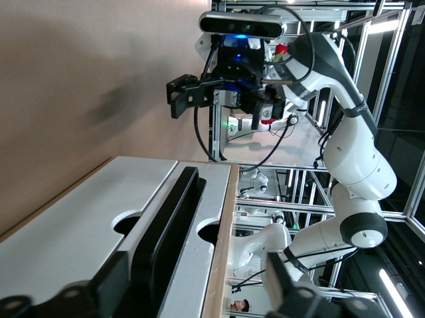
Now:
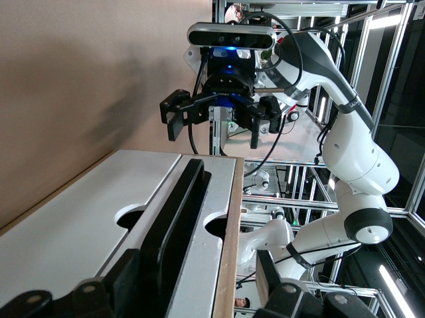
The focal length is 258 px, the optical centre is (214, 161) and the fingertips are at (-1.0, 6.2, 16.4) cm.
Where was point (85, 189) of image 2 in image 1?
[84, 195]
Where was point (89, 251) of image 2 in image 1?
[86, 257]
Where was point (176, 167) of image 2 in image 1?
[173, 174]
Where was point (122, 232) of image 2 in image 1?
[118, 237]
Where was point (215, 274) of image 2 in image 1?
[205, 278]
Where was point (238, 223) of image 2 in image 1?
[229, 229]
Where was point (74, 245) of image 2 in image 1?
[72, 251]
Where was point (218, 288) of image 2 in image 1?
[207, 292]
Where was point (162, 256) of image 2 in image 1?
[154, 261]
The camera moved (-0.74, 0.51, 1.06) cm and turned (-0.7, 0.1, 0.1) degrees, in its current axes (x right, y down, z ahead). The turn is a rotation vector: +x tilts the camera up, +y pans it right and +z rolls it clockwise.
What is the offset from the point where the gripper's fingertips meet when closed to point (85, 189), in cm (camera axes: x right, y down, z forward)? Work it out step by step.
Same point in image 1: (84, 195)
Lens distortion: small
With the camera's turn undone = (84, 195) rotated by (0.7, -0.1, -0.1) degrees = (84, 192)
Disparity in y = 192 − 189 = 3 px, too small to triangulate
Depth ≈ 29.2 cm
Right of the camera = (x − centre x) × depth ÷ focal length = (85 − 214) × 29.2 ÷ 258 = -14.6 cm
Down from the camera = (y − centre y) × depth ÷ focal length = (189 − 161) × 29.2 ÷ 258 = 3.2 cm
Offset = (right, down, depth) − fingertips = (-14.6, 3.2, 29.2) − (-1.0, 6.2, 16.4) = (-13.6, -3.0, 12.8) cm
Would the fingertips close on that exact spot? no
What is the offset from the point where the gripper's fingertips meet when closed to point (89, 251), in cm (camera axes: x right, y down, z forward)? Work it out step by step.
Same point in image 1: (86, 257)
Lens distortion: small
With the camera's turn undone = (86, 257) rotated by (0.7, -0.1, -0.1) degrees = (86, 254)
Disparity in x = 86 − 89 = -3 px, too small to triangulate
Depth ≈ 20.0 cm
Right of the camera = (x − centre x) × depth ÷ focal length = (89 − 214) × 20.0 ÷ 258 = -9.7 cm
Down from the camera = (y − centre y) × depth ÷ focal length = (251 − 161) × 20.0 ÷ 258 = 7.0 cm
Offset = (right, down, depth) − fingertips = (-9.7, 7.0, 20.0) − (-1.0, 6.2, 16.4) = (-8.7, 0.8, 3.6) cm
Would the fingertips close on that exact spot? no
